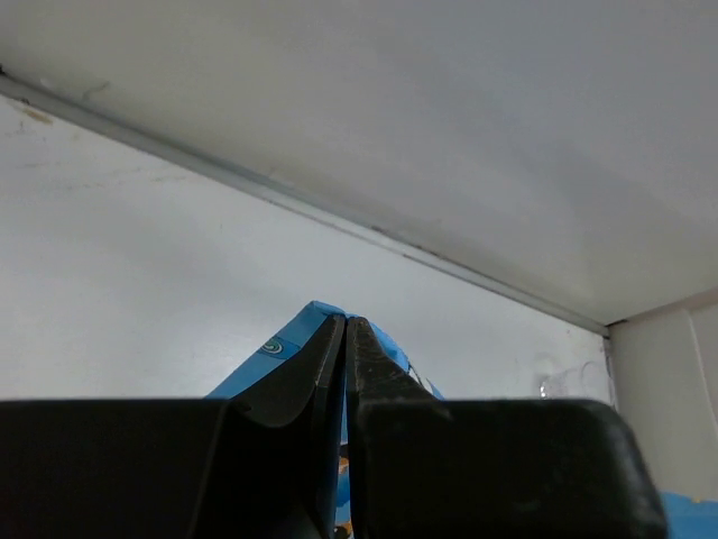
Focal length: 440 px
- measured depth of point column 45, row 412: 3.3 centimeters
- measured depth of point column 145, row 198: 54.2 centimeters
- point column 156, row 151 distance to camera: 57.1 centimeters
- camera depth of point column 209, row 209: 58.1 centimeters
